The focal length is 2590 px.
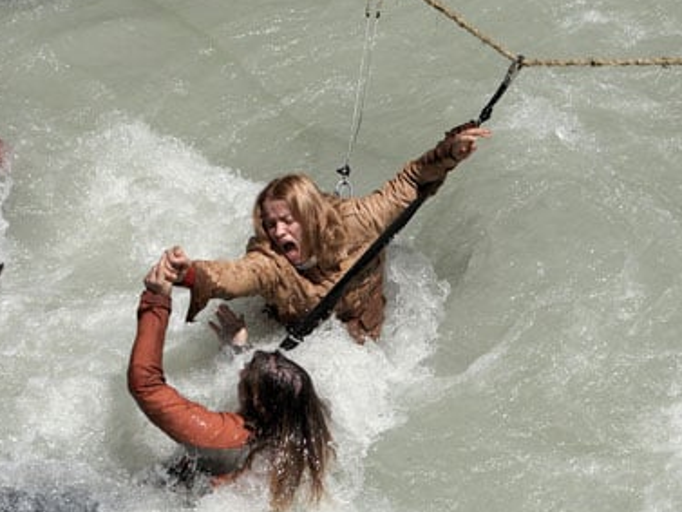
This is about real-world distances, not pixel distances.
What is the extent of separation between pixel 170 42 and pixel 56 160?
6.38ft

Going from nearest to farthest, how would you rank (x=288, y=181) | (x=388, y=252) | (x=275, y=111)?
(x=288, y=181) → (x=388, y=252) → (x=275, y=111)

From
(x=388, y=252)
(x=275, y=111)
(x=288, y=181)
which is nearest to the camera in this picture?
(x=288, y=181)

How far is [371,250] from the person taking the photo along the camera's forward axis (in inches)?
368

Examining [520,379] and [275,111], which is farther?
[275,111]

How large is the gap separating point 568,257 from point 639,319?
65 centimetres

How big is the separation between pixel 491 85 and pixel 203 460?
15.9 feet

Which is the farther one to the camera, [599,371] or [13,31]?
[13,31]

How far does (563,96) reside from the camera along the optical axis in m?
13.1

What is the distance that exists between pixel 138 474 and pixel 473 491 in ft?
4.00

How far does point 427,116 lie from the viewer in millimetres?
13008

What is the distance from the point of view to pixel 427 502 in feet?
30.8

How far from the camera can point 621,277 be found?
36.0 ft

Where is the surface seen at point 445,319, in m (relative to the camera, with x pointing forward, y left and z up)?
(10.76, -0.43, -0.26)

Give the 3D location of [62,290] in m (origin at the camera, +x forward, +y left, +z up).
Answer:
(11.23, 1.21, -0.15)

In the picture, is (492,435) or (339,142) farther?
(339,142)

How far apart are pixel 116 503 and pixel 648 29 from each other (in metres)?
6.00

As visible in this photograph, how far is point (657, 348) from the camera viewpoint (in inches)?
408

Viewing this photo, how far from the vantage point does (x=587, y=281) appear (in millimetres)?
10948

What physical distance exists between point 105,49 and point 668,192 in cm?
366

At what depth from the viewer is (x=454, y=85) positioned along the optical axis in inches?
527

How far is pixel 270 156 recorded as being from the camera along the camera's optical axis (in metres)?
12.7

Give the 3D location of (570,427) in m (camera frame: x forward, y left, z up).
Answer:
(9.84, -0.87, -0.65)
